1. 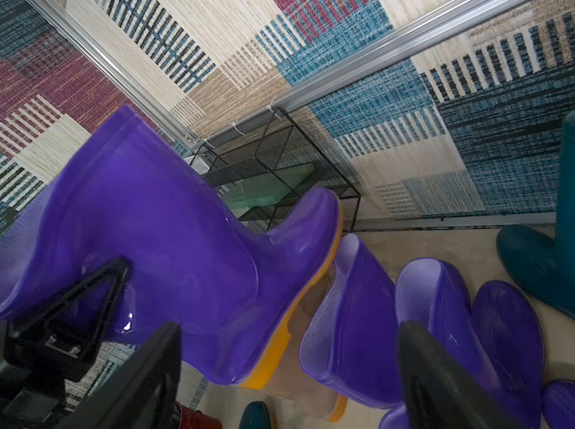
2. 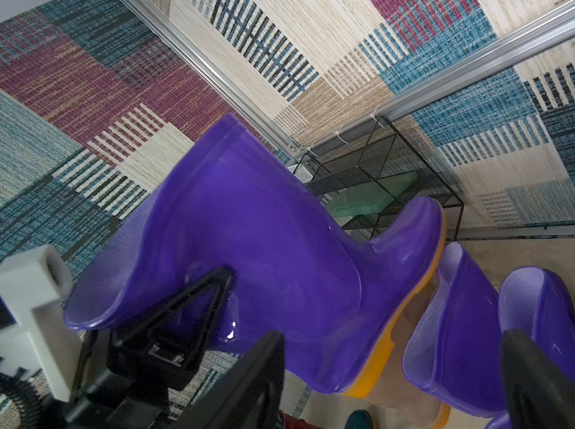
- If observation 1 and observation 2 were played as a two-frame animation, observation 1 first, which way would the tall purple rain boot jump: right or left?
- Right.
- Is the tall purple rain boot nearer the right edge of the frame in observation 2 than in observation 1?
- Yes.
